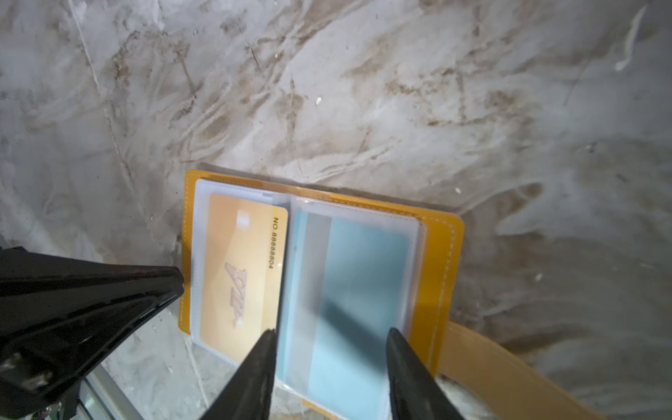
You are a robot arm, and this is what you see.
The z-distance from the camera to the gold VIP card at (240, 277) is 12.7 centimetres.
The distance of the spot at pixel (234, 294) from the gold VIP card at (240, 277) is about 1.1 centimetres.
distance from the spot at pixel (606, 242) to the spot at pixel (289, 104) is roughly 13.8 centimetres
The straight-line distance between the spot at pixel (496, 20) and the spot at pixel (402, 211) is 7.5 centimetres.
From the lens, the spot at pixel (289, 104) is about 12.5 centimetres away.
